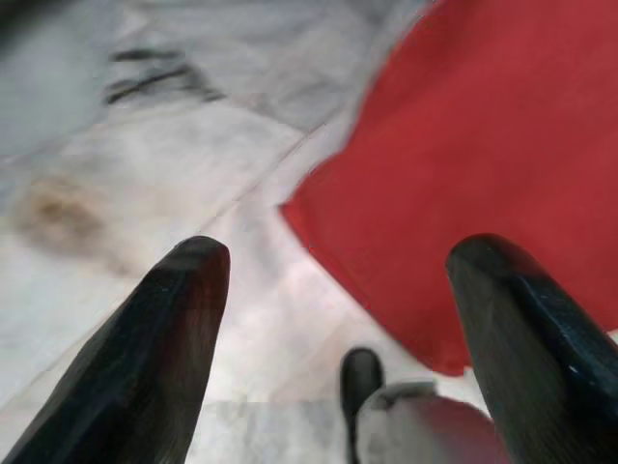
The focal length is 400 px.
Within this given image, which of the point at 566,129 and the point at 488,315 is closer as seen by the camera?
the point at 488,315

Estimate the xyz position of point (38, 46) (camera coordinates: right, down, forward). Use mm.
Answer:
(-579, -391, 825)

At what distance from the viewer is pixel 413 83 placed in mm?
370

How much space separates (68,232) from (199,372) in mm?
705

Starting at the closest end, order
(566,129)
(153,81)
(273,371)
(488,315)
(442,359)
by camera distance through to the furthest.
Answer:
(488,315) → (566,129) → (442,359) → (273,371) → (153,81)

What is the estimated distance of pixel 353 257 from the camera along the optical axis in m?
0.54

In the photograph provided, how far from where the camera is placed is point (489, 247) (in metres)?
0.09

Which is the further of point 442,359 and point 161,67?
point 161,67

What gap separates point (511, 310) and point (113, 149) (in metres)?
0.78

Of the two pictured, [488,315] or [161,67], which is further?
[161,67]

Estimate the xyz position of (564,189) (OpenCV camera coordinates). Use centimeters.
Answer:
(21.2, -3.4, 32.2)

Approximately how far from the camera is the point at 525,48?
300mm

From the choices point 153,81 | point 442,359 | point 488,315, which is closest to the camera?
point 488,315

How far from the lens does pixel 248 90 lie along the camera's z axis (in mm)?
684

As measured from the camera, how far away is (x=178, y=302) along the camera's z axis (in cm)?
6.6

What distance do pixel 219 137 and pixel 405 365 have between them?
48.3 cm

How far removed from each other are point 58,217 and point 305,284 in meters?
0.45

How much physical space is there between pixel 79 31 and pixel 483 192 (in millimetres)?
877

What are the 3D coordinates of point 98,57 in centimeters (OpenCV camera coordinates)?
(-43.4, -35.5, 79.2)

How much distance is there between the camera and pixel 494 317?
7.6 cm

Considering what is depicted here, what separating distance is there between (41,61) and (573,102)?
0.97 metres

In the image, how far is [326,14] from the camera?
2.431ft

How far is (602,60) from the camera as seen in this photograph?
27.7 centimetres
